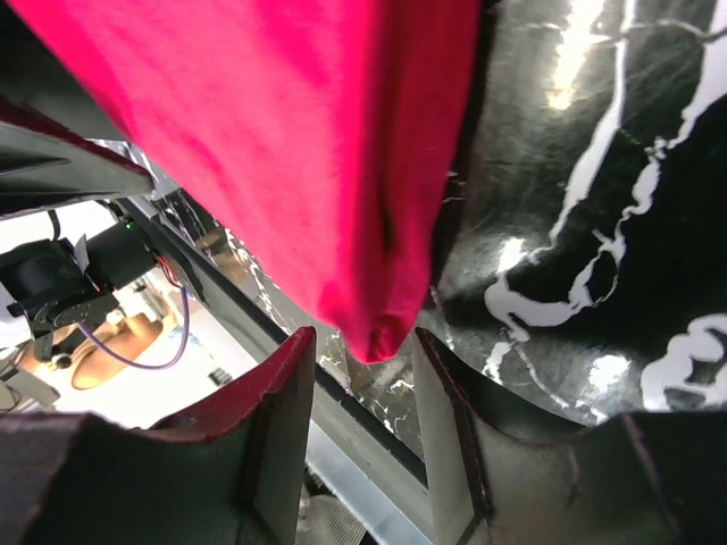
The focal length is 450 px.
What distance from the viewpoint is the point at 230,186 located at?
15.1 cm

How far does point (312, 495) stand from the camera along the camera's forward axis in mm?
1087

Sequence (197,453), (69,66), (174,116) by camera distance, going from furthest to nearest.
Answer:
1. (69,66)
2. (174,116)
3. (197,453)

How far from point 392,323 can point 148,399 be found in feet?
8.502

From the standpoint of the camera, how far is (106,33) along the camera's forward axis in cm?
15.0

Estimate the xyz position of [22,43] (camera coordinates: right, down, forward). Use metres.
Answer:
(-0.153, -0.103, 0.195)

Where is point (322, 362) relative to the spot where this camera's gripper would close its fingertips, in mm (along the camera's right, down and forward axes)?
(-29, 38, 150)

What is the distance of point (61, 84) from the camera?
21.2 centimetres

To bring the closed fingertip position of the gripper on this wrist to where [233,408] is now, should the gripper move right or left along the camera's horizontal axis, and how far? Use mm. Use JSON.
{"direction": "left", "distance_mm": 23}

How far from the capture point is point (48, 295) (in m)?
0.415

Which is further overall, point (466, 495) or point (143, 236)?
point (143, 236)

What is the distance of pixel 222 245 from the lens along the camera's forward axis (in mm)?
310

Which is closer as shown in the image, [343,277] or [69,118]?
[343,277]

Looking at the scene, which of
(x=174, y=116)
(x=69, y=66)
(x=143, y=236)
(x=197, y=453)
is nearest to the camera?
(x=197, y=453)

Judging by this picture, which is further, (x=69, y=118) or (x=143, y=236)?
(x=143, y=236)

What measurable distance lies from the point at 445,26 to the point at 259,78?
43 millimetres

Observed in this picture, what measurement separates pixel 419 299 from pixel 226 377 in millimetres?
2531

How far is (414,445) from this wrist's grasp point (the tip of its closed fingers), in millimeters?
138

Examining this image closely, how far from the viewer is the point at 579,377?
113 millimetres

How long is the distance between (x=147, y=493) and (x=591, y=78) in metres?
0.081

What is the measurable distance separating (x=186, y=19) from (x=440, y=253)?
86 millimetres

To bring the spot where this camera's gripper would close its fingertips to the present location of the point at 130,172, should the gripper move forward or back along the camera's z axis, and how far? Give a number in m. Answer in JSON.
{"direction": "forward", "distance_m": 0.062}

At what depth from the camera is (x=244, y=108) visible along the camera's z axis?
11.0 cm

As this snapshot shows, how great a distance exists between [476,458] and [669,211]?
0.050 m

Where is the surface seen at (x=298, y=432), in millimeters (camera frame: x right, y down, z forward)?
(-18, 39, 112)

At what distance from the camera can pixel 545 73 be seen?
7.3cm

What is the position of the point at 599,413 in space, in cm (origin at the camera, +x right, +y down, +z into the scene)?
(6.1, 3.6, 11.6)
